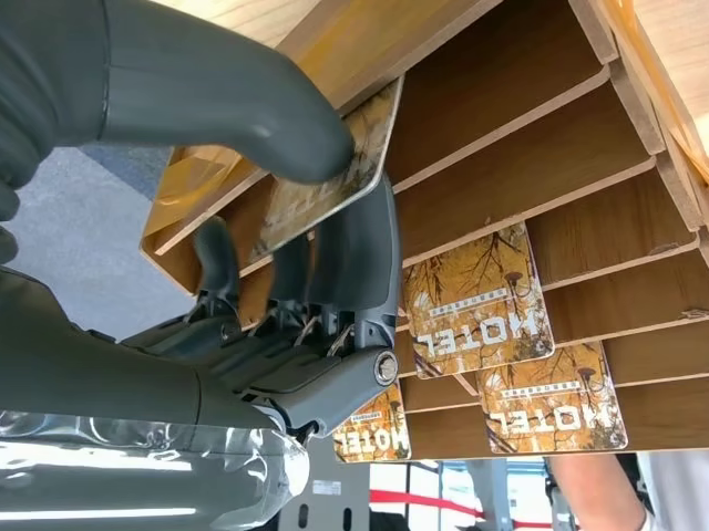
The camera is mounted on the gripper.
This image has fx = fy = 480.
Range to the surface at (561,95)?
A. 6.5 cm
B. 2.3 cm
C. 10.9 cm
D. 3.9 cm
C. 10.9 cm

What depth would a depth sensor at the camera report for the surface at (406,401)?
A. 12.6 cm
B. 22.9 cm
B. 22.9 cm

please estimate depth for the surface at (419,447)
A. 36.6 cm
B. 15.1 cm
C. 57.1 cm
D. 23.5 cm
D. 23.5 cm

